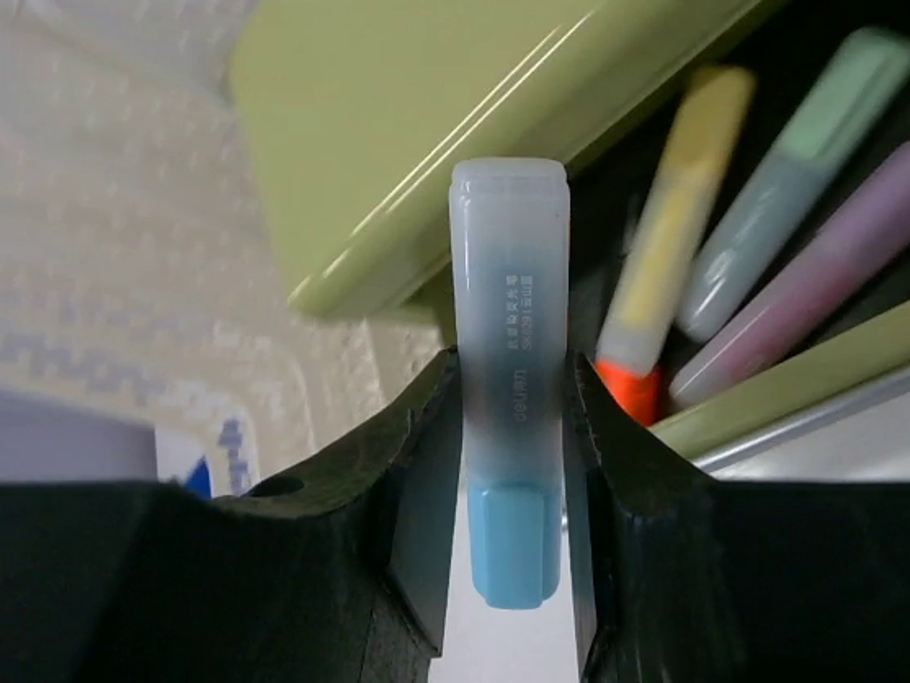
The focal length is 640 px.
Query: If the camera were pointing due north, would the green highlighter at (873, 62) be west or east of the pale blue highlighter at (510, 201)?
Result: east
Query: If the pale blue highlighter at (510, 201) and the green highlighter at (873, 62) swapped places, would the pale blue highlighter at (510, 201) end up farther from the camera than it is now?
Result: yes
Query: If the pale blue highlighter at (510, 201) tows the green highlighter at (873, 62) behind it, which way is the pair heading in the image, left or right?
Result: left
